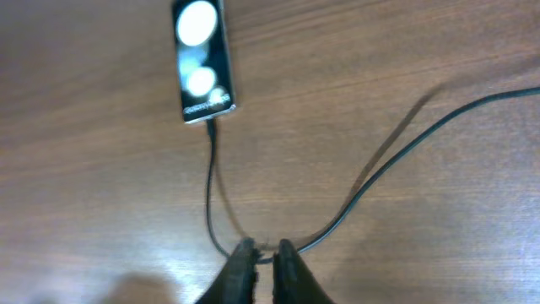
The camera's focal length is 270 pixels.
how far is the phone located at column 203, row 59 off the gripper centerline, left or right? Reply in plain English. Compared with the fingertips, the phone located at column 203, row 59 sits off to the side by 7.6 cm left.
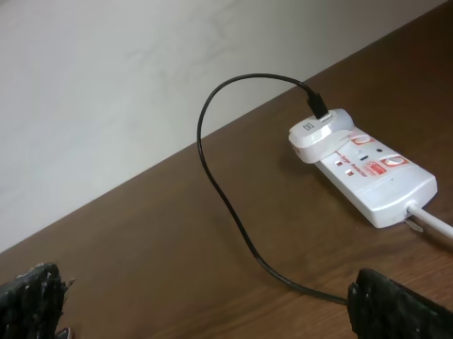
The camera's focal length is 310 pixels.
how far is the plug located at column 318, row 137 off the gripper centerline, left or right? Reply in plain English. Compared with the fingertips, the plug located at column 318, row 137 sits off to the side by 12.3 cm right.
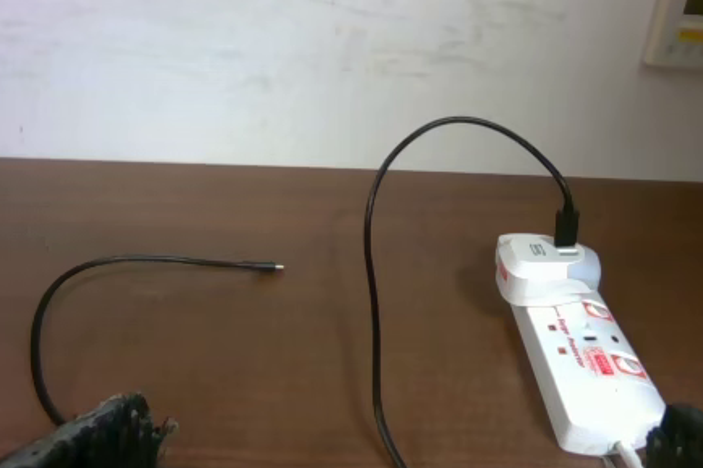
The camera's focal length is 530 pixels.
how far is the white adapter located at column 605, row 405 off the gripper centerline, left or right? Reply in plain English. Compared with the fingertips, the white adapter located at column 605, row 405 sits off to the side by 11.2 cm right.
